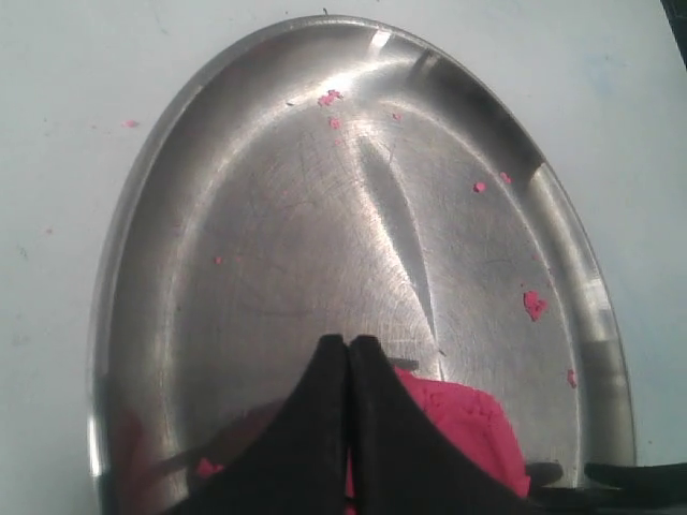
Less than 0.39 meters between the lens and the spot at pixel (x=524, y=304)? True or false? true
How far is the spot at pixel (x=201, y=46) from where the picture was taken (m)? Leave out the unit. 0.180
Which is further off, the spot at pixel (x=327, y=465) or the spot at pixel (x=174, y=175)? spot at pixel (x=174, y=175)
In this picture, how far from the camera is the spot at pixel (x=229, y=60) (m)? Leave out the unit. 0.176
